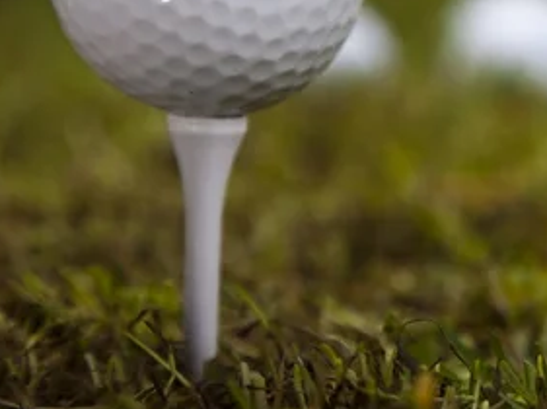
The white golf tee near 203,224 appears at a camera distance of 25 cm.
